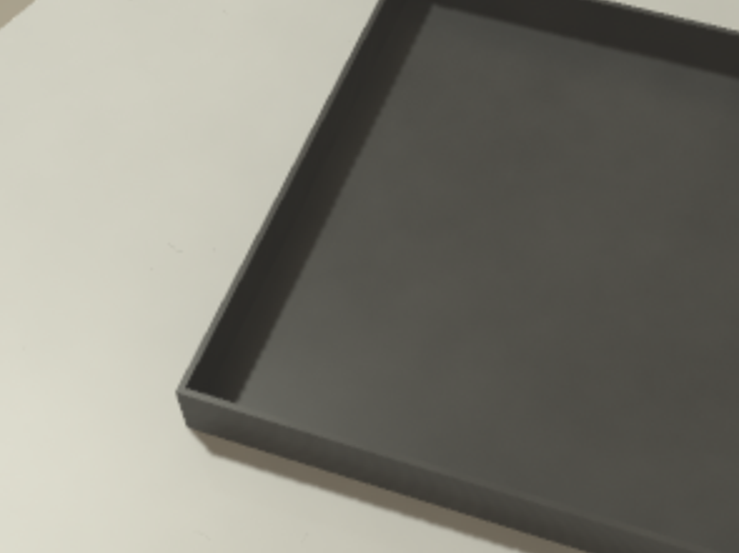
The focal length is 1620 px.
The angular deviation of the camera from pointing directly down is 35 deg.
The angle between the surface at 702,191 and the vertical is 90 deg.
